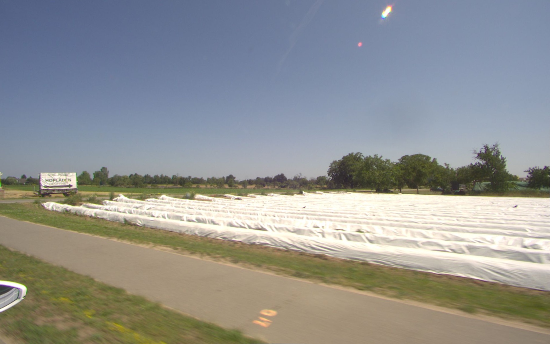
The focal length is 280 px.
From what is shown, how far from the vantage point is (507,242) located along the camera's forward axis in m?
9.57

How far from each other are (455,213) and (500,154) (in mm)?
42572

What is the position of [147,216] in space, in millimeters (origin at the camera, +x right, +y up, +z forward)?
(-7623, -2246, 16810)

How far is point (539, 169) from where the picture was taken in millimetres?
48818

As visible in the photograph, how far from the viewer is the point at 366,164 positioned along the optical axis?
63723 millimetres

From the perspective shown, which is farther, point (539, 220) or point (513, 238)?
point (539, 220)

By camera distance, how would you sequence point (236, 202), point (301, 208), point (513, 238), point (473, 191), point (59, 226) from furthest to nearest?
point (473, 191), point (236, 202), point (301, 208), point (59, 226), point (513, 238)

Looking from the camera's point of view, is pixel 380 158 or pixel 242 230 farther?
pixel 380 158

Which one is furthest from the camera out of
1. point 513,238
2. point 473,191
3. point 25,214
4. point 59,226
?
point 473,191

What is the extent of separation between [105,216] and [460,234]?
1743cm

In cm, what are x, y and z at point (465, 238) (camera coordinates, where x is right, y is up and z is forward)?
(682, -213, 1010)

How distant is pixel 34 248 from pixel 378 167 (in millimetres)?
62917

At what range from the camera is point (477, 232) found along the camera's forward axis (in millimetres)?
11576

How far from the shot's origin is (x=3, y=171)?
30718 mm

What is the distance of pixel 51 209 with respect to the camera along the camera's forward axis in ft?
63.5

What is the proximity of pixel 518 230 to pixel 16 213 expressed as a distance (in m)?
24.8

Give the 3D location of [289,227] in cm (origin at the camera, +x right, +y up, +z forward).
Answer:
(58, -200, 1157)

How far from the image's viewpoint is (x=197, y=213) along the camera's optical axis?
1809 centimetres

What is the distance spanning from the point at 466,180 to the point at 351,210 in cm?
4904

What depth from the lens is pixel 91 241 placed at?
846 centimetres

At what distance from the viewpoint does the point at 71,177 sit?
34971mm

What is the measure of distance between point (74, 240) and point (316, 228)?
924 cm
